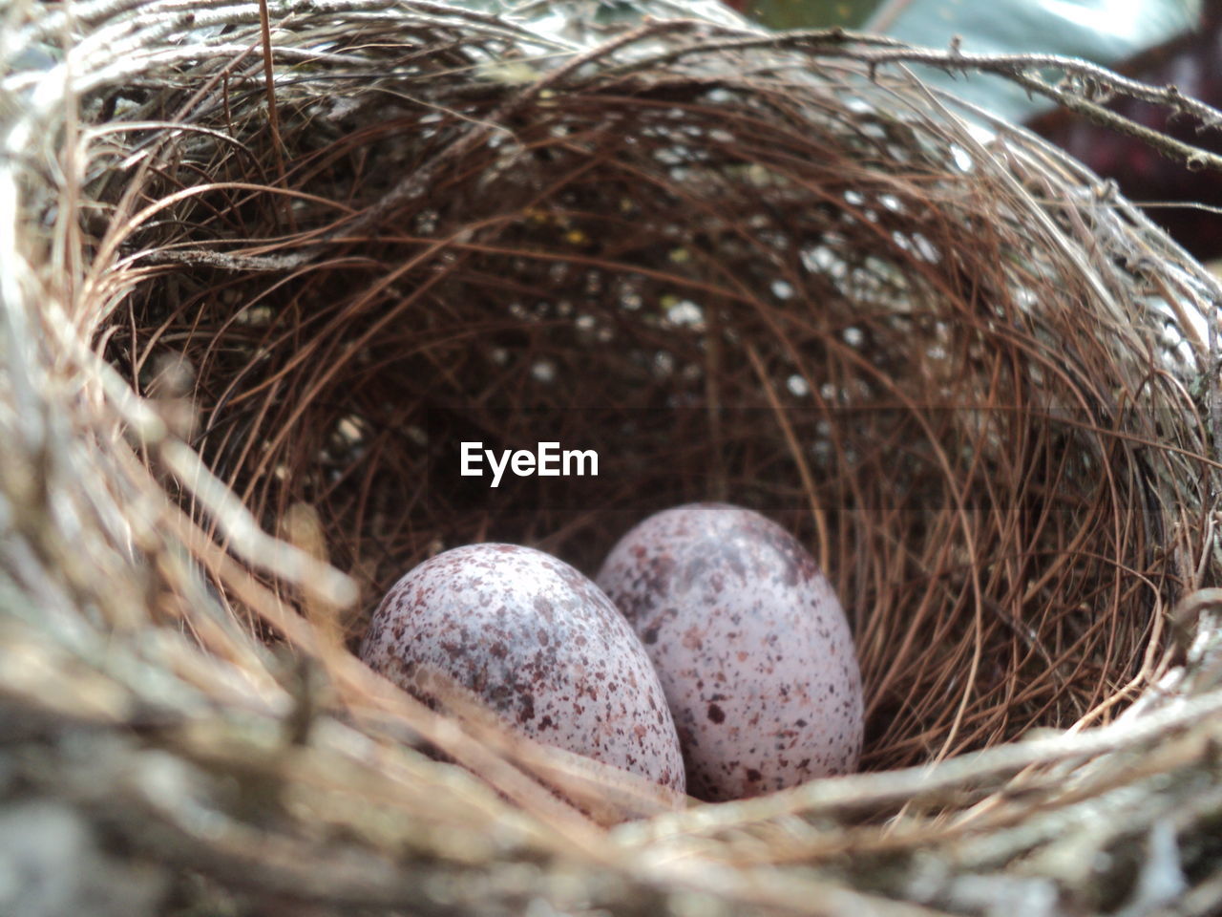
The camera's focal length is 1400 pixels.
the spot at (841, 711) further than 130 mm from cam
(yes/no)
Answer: No.
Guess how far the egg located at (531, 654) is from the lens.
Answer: About 82 mm.
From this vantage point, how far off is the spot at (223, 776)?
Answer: About 58 mm.
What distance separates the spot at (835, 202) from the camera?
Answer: About 106 mm.
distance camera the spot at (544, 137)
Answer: About 107 mm.
